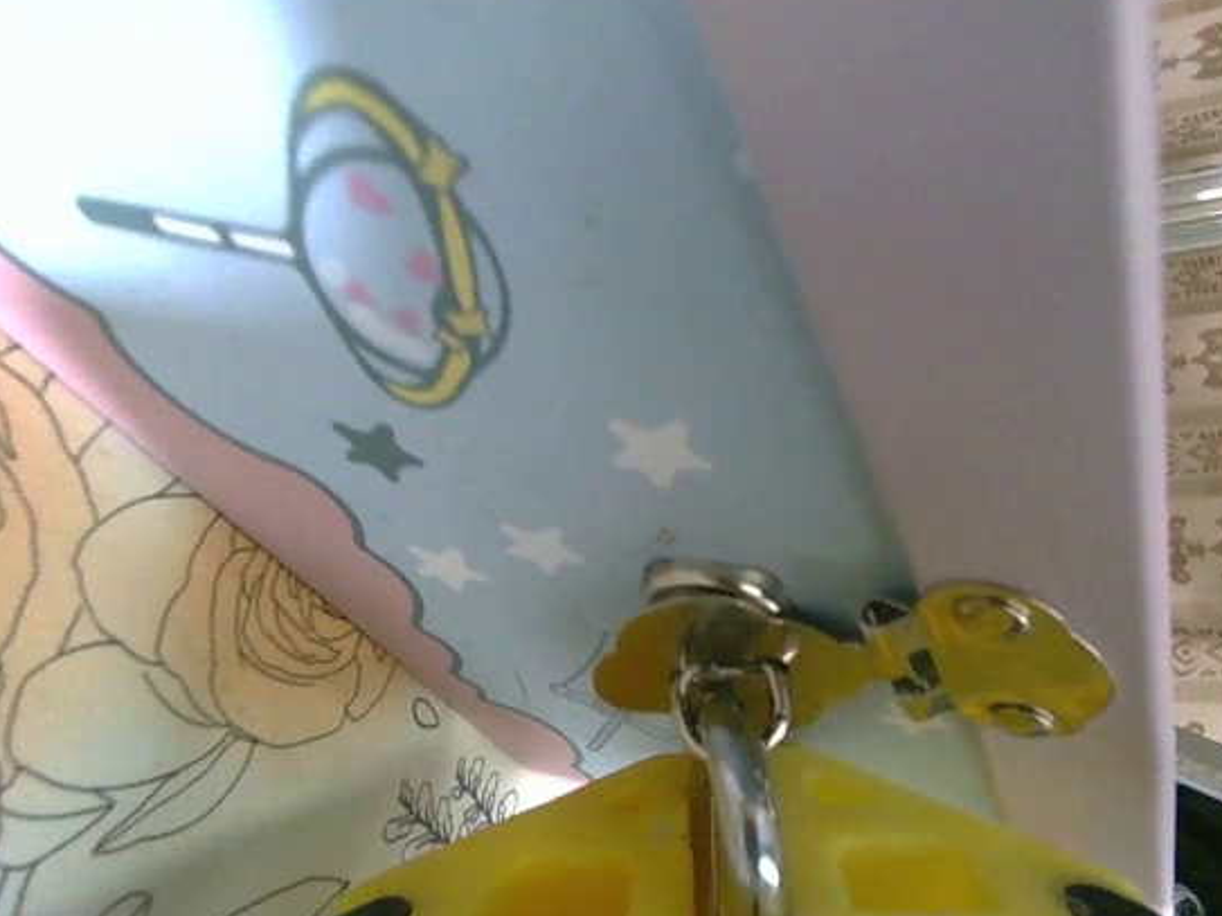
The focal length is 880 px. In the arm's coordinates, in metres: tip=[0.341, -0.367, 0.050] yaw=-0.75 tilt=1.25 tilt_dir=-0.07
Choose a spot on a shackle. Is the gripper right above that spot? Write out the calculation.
Shackle: at (732, 725)
Spot straight below the gripper: (505, 780)
Offset right in the image ~ -0.019 m (measured in the arm's xy plane; from this camera angle, the point appears right of the landing spot)
Offset up in the image ~ 0.009 m
Image right, in the arm's axes = (cos(yaw), sin(yaw)) = (cos(-0.75), sin(-0.75)) = (0.732, -0.682)
Image up, in the arm's axes = (-sin(yaw), cos(yaw)) = (0.682, 0.732)
Move = offset right * image right + offset up * image up = -0.019 * (0.732, -0.682) + 0.009 * (0.682, 0.732) = (-0.008, 0.020) m
Goal = tip + move = (0.341, -0.367) + (-0.008, 0.020) = (0.333, -0.347) m
Length of the move = sqrt((-0.008)**2 + 0.020**2) = 0.022 m
Lined up (within 0.02 m)? 0.022 >= 0.02, so no
